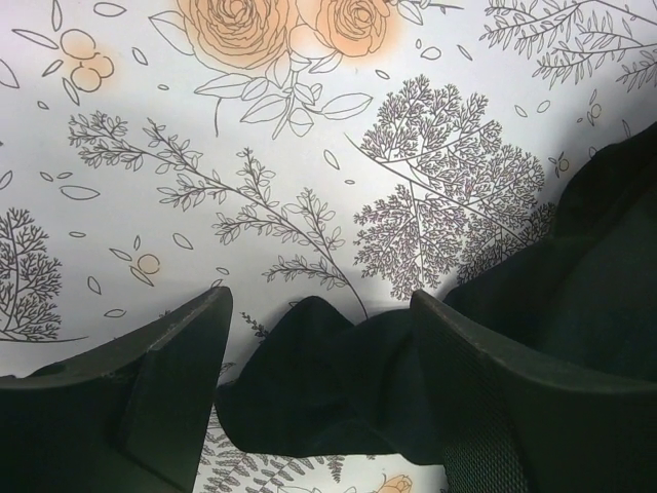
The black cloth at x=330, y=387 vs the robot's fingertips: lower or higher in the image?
lower
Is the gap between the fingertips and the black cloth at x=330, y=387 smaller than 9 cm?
yes
